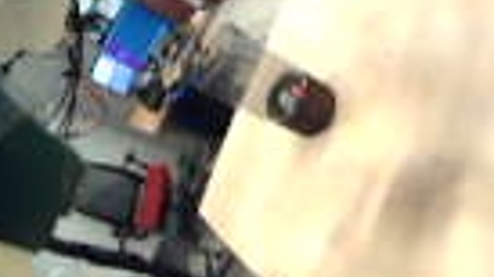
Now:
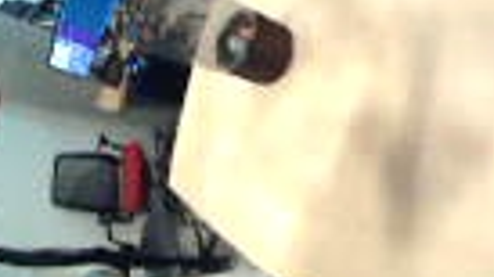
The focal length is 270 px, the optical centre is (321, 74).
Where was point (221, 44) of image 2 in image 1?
[272, 98]
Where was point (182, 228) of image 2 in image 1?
[193, 253]
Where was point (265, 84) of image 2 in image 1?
[305, 136]
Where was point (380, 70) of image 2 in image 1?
[411, 136]
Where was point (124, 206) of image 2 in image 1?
[140, 223]
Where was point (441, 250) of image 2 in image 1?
out of view
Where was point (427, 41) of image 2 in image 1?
[454, 115]
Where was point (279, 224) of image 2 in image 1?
[305, 262]
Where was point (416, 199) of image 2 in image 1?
[432, 251]
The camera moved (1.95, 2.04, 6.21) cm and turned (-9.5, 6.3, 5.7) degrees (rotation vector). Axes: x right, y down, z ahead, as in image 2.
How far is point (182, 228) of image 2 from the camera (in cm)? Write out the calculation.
Same point in image 1: (193, 253)
Lens distortion: too large to triangulate
Estimated depth ≈ 175.2 cm
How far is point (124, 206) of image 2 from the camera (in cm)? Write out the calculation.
Same point in image 1: (140, 223)
Lens distortion: too large to triangulate
Estimated depth ≈ 148.9 cm
